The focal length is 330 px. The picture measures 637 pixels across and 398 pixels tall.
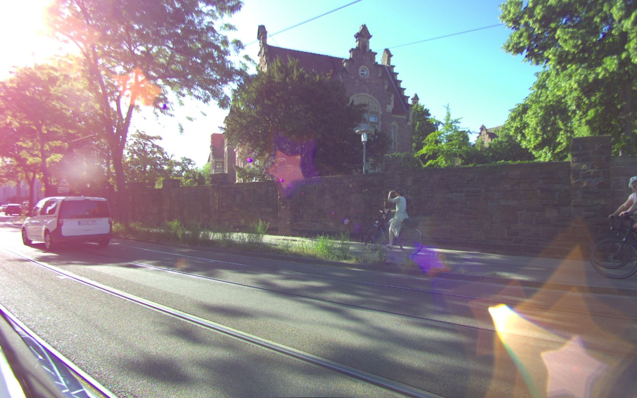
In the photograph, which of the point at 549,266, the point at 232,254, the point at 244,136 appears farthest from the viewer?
the point at 244,136

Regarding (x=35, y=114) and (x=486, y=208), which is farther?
(x=35, y=114)

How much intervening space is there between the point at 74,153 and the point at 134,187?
897 inches

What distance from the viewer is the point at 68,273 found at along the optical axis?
291 inches

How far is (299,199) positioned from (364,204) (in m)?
2.95

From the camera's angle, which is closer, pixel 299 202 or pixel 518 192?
pixel 518 192

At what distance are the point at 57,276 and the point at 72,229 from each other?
12.0ft

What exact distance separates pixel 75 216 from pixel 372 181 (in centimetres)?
939

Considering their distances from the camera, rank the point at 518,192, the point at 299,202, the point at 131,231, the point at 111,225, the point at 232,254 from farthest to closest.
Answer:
the point at 131,231, the point at 299,202, the point at 111,225, the point at 232,254, the point at 518,192

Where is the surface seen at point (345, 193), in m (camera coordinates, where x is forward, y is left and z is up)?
(11.69, -1.11, 0.16)

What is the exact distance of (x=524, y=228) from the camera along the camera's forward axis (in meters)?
8.36

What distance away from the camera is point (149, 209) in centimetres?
2082

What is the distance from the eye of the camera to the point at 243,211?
1509 cm

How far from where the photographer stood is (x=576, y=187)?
7.68 m

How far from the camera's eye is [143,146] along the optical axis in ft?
146

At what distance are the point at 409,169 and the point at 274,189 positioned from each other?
583cm

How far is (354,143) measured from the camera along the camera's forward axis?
59.6 feet

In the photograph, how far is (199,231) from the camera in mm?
11736

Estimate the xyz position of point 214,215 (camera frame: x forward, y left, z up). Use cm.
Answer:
(1634, 487, -82)

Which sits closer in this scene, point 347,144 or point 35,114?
point 347,144

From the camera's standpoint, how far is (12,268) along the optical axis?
26.3ft

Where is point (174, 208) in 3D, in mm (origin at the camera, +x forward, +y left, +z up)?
(18900, 7944, -564)

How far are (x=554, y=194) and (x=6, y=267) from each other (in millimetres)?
13430
